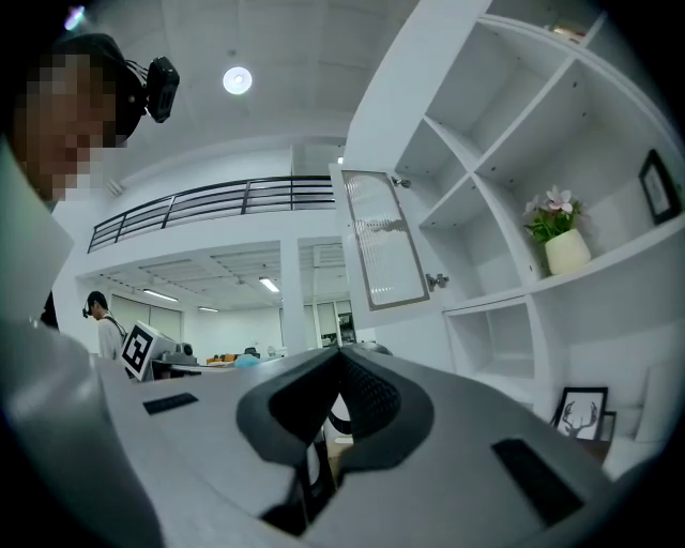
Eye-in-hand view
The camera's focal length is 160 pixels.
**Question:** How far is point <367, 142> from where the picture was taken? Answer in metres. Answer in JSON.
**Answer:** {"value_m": 1.40}

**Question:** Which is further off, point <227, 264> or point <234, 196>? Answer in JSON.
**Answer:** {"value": "point <227, 264>"}

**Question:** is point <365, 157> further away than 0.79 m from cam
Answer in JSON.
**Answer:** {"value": true}

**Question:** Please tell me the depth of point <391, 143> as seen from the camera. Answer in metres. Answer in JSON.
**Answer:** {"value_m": 1.01}

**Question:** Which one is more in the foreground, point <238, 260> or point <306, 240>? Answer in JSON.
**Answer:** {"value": "point <306, 240>"}

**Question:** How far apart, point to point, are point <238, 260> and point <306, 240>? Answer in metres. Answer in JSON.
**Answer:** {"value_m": 1.54}

